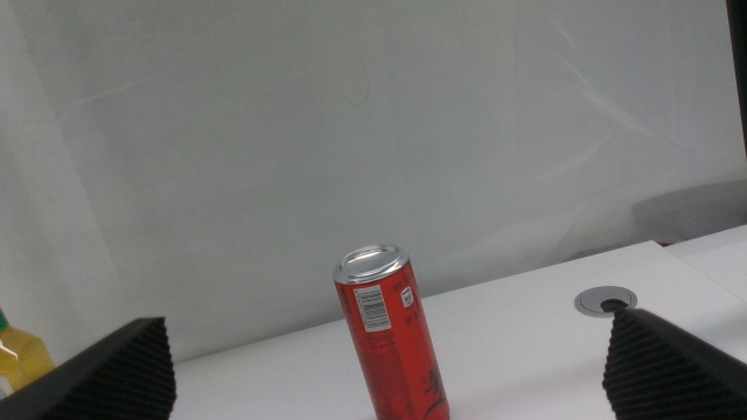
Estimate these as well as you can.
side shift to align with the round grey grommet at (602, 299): right: 212 mm
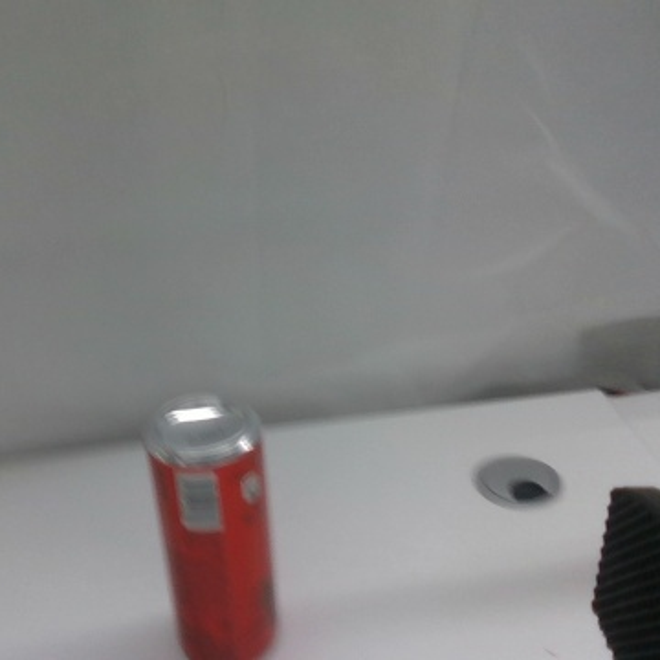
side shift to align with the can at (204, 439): left: 19 mm
